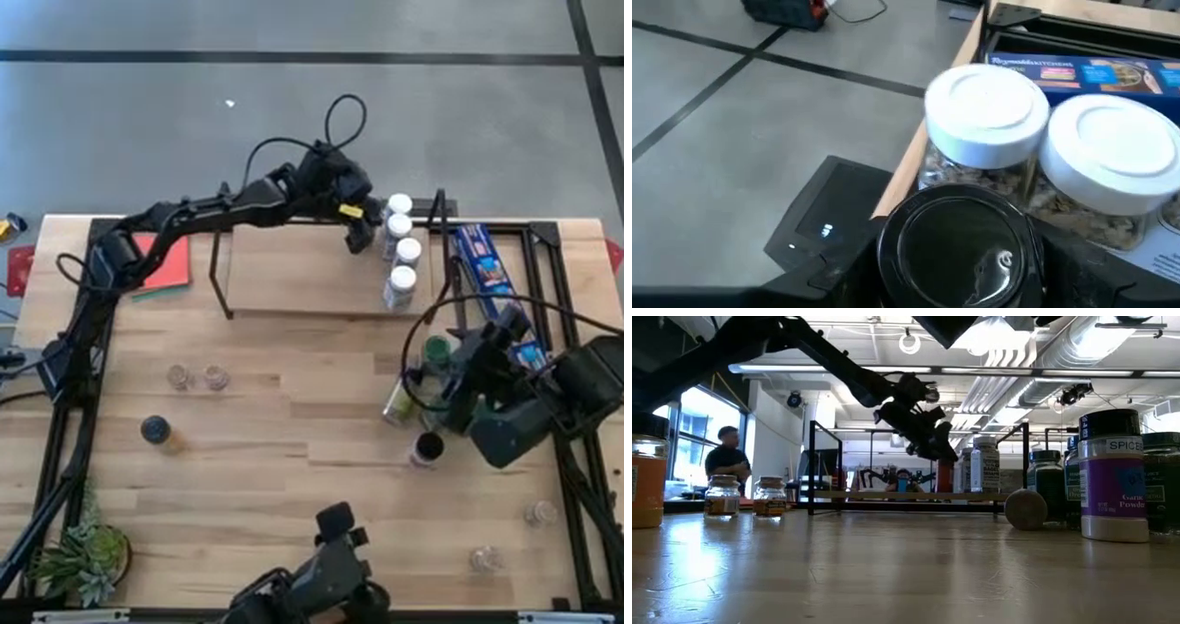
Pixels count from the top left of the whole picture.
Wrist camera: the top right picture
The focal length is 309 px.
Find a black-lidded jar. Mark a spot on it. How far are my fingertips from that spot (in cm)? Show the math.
Where the fingertips would meet: pixel (949, 227), depth: about 11.0 cm
Black-lidded jar: pixel (958, 255), depth: about 8.1 cm
Ahead = object depth - fingertip depth = 8.1 - 11.0 = -2.9 cm
Right of the fingertips: about 0.0 cm
Down from the fingertips: about 0.3 cm
Straight-line distance = sqrt(ahead^2 + right^2 + down^2) = sqrt((-2.9)^2 + 0.0^2 + 0.3^2) = 2.9 cm
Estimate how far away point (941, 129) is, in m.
0.103
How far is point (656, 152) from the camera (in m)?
1.361
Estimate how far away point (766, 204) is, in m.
1.194
